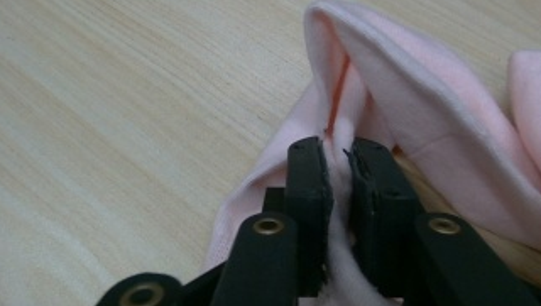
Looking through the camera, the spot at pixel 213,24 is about 14.8 cm away.
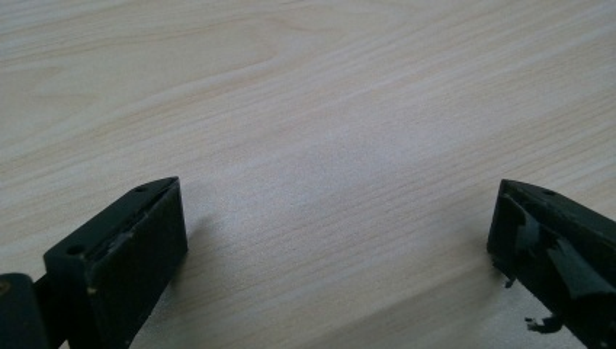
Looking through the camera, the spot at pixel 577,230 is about 6.2 cm away.
